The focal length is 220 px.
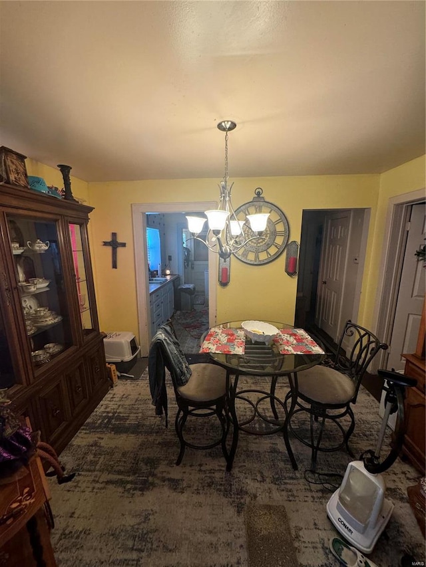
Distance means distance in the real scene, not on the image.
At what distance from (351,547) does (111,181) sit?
3745mm

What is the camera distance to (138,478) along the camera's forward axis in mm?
1500

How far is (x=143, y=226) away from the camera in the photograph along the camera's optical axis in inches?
112

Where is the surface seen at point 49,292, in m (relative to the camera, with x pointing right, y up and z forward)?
(-1.39, -0.07, 1.85)

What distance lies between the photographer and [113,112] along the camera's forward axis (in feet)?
4.35

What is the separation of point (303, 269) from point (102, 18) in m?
4.50

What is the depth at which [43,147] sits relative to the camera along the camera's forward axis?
1.78 m

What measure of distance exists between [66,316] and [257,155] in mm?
2245

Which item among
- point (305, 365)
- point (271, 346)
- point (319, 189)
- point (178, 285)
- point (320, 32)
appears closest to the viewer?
point (320, 32)

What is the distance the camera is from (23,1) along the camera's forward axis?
0.72 meters

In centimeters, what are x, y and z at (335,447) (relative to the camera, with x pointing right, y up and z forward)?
(97, -129, 171)

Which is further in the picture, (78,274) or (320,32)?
(78,274)

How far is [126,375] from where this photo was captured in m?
2.66

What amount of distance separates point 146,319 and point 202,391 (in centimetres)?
171

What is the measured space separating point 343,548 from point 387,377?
924 mm

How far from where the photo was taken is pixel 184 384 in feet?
5.41

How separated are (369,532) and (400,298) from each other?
2.12m

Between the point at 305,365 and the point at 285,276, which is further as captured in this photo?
the point at 285,276

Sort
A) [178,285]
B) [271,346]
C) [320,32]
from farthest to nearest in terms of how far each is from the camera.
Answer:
[178,285] → [271,346] → [320,32]

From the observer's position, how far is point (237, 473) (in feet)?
5.03

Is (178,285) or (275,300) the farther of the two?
(178,285)

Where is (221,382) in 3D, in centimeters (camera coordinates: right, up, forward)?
(7, -77, 169)

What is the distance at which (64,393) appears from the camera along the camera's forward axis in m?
1.76
